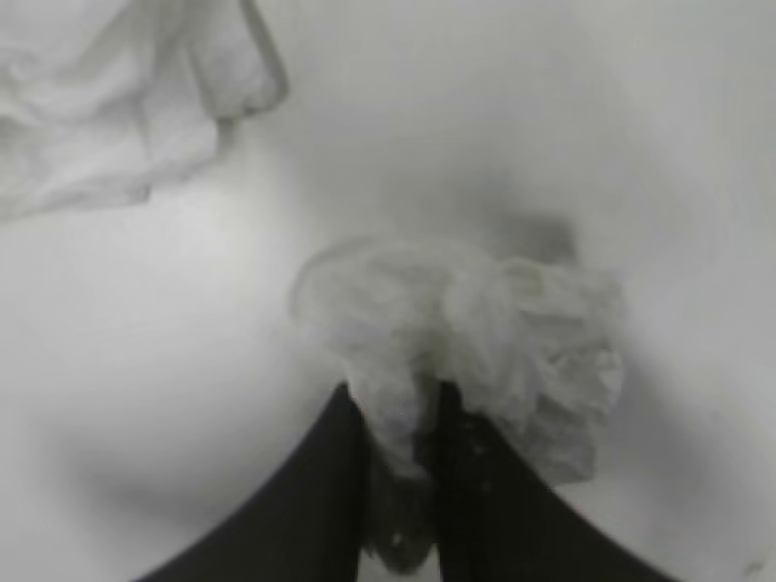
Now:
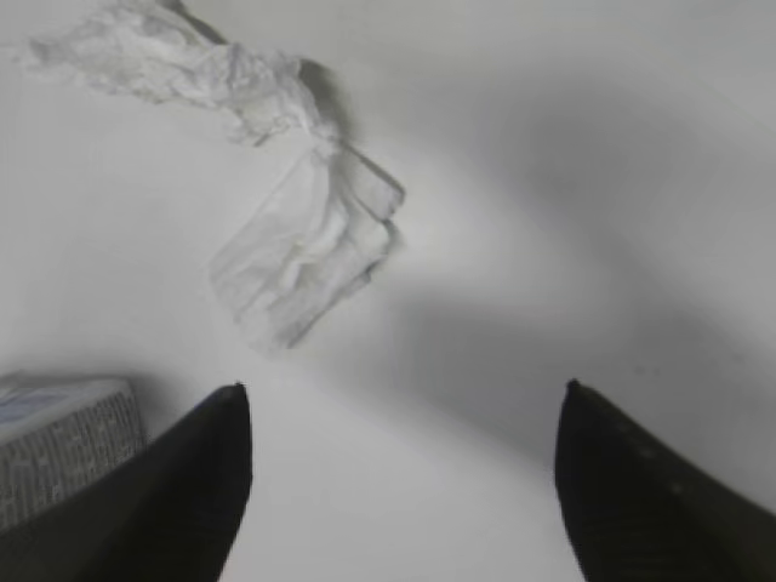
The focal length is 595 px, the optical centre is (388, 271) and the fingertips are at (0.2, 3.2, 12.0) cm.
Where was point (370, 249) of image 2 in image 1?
[170, 155]
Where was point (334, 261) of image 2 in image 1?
[88, 139]
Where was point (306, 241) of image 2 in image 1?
[34, 75]
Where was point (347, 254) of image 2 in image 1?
[121, 140]
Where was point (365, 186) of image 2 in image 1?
[218, 38]
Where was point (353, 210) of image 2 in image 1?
[173, 68]
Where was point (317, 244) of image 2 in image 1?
[59, 93]
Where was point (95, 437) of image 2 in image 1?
out of view
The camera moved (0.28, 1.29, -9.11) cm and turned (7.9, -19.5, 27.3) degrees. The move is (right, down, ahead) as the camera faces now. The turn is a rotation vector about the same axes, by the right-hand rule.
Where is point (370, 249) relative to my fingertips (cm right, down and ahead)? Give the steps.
Match in image 1: (170, 155)
Lens distortion: small
Without the rotation = (170, 155) rotated by (-7.9, 19.5, -27.3) degrees = (368, 300)
Shift in y = 300 − 249 = 51 px
Pixels from centre = 300 − 271 = 29 px
Depth = (focal length × move down − pixels from centre × move ahead) ÷ shift = (595 × 1.29 − 29 × (-9.11)) ÷ 51 = (767.55 − (-264.19)) ÷ 51 = 1031.74 ÷ 51 = 20.2 cm
Right of the camera = (x − centre x) × depth ÷ focal length = (370 − 388) × 20.2 ÷ 595 = -0.6 cm
Down from the camera = (y − centre y) × depth ÷ focal length = (249 − 271) × 20.2 ÷ 595 = -0.7 cm
From the fingertips = (right, down, depth) − fingertips = (-0.6, -0.7, 20.2) − (0.2, 3.2, 12.0) = (-0.8, -3.9, 8.2) cm
Between the fingers? no
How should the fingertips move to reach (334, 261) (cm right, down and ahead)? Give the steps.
Match in image 1: (88, 139)
Lens distortion: small
Without the rotation = (88, 139) rotated by (-7.9, 19.5, -27.3) degrees = (302, 320)
Shift in y = 320 − 261 = 59 px
Pixels from centre = 320 − 271 = 49 px
Depth = (focal length × move down − pixels from centre × move ahead) ÷ shift = (595 × 1.29 − 49 × (-9.11)) ÷ 59 = (767.55 − (-446.39)) ÷ 59 = 1213.94 ÷ 59 = 20.6 cm
Right of the camera = (x − centre x) × depth ÷ focal length = (334 − 388) × 20.6 ÷ 595 = -1.9 cm
Down from the camera = (y − centre y) × depth ÷ focal length = (261 − 271) × 20.6 ÷ 595 = -0.3 cm
From the fingertips = (right, down, depth) − fingertips = (-1.9, -0.3, 20.6) − (0.2, 3.2, 12.0) = (-2.1, -3.5, 8.6) cm
Between the fingers? no
